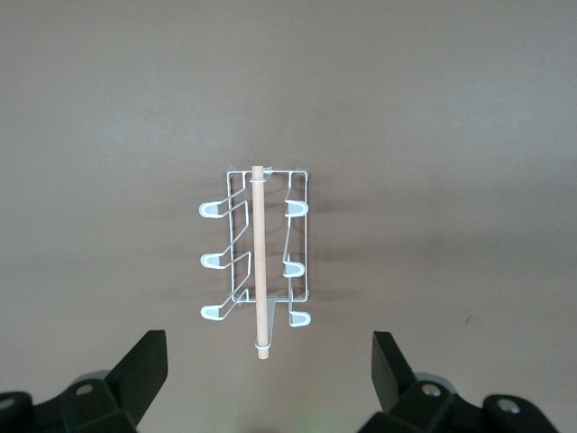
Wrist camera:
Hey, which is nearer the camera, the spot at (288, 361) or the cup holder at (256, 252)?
the cup holder at (256, 252)
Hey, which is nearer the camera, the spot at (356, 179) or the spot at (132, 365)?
the spot at (132, 365)
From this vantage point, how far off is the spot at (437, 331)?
63.8 centimeters
